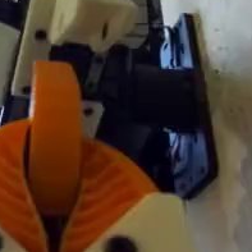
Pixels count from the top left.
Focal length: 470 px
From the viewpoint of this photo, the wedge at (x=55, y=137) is 17 cm away.
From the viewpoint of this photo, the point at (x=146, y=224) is 16 cm away.
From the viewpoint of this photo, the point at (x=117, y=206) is 17 cm away.
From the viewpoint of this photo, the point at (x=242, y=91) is 42 cm away.
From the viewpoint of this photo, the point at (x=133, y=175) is 18 cm away.
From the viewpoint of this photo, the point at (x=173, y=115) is 49 cm away.
